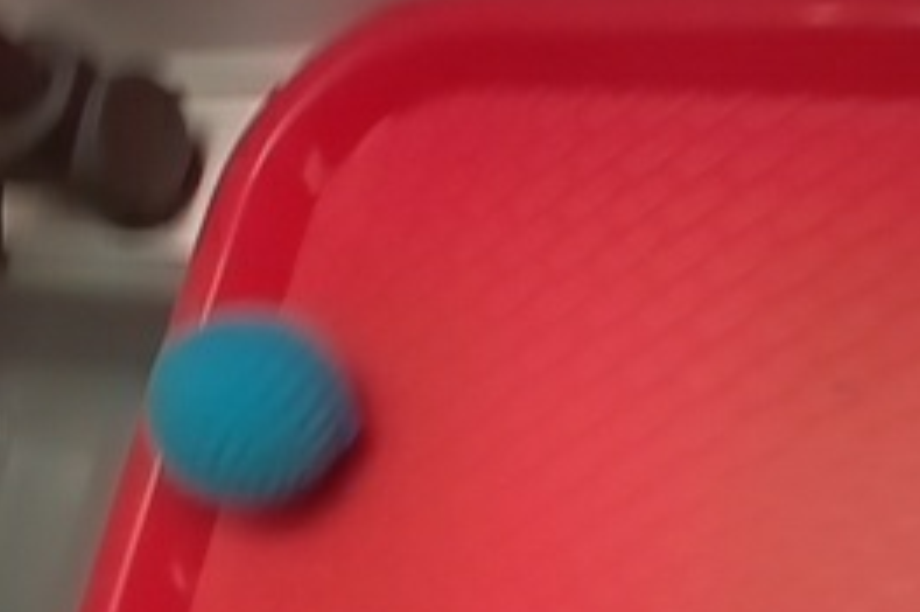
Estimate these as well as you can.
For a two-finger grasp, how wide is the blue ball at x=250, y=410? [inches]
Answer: 1.6 in
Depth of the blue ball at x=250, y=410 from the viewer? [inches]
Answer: 9.1 in
